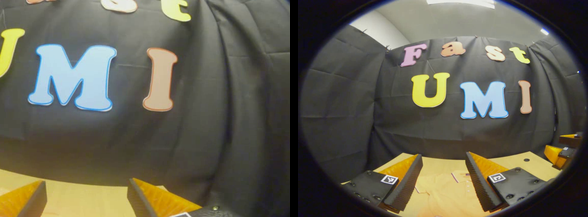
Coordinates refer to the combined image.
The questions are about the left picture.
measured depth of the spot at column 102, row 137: 60.6 centimeters
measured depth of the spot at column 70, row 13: 58.6 centimeters
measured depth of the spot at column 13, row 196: 7.5 centimeters
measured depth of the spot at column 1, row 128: 45.6 centimeters
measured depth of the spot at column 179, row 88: 71.4 centimeters
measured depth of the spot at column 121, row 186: 63.0 centimeters
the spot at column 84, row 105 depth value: 58.5 centimeters
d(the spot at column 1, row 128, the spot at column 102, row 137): 42.8 centimeters
